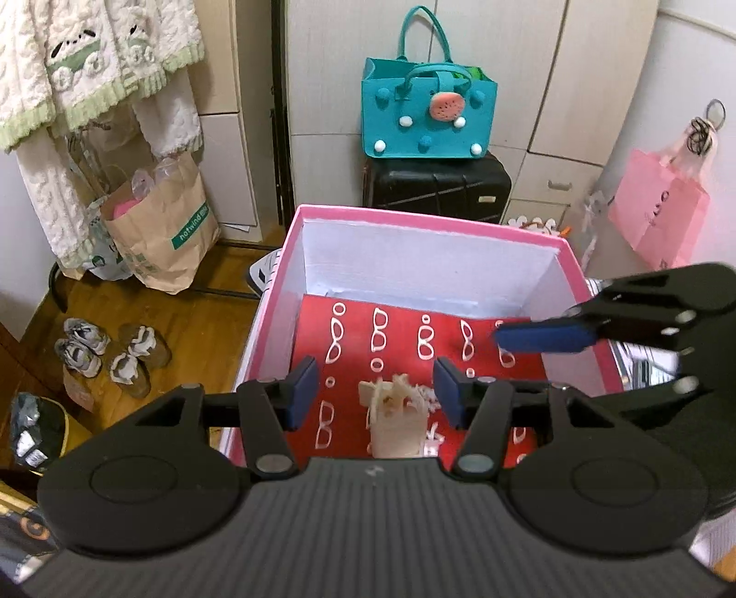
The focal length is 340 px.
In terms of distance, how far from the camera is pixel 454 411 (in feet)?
0.378

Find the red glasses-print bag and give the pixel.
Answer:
(401, 340)

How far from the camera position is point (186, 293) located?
43.31 inches

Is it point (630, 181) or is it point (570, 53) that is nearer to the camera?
point (570, 53)

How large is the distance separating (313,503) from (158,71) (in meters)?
0.910

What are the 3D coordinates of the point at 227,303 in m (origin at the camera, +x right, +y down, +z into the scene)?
(-0.489, 0.065, 1.096)

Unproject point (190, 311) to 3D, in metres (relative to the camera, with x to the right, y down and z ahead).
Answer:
(-0.617, 0.093, 1.057)

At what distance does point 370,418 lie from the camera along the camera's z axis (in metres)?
0.217

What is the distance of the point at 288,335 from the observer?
229 mm

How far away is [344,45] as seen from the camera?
2.213ft

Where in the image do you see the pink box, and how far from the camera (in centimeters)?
(430,220), 23.3 centimeters

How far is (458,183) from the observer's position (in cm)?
74.9

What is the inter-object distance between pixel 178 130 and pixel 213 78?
0.182m

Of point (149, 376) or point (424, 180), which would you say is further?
point (149, 376)

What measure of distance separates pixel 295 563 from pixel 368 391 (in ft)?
0.651

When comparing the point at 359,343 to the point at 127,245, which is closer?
the point at 359,343

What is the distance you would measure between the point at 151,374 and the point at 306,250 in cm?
95.7

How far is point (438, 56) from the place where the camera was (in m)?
0.707

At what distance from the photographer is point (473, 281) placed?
26.8 cm
